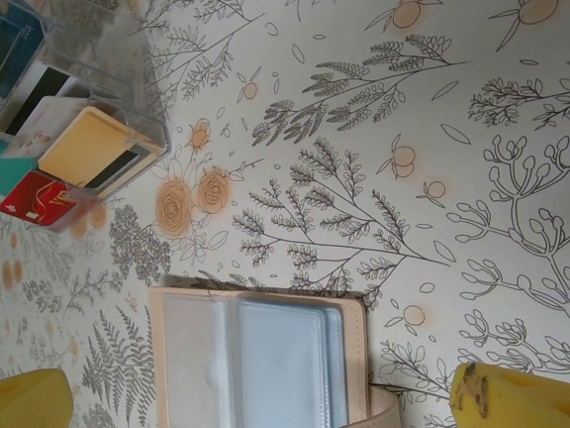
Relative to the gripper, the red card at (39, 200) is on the left.
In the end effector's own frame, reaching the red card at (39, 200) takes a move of 185 mm to the left, 39 mm down and 243 mm forward.
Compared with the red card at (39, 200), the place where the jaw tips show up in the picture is lower.
